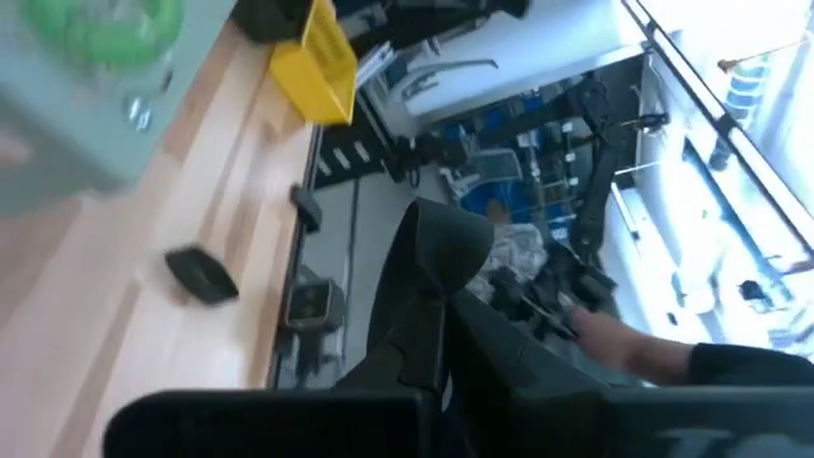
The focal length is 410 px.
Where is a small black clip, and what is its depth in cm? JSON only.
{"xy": [309, 210], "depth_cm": 47.0}
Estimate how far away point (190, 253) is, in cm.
28.4
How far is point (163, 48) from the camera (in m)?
0.14
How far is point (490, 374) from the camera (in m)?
0.07
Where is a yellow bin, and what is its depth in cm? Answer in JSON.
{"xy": [312, 68], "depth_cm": 46.3}
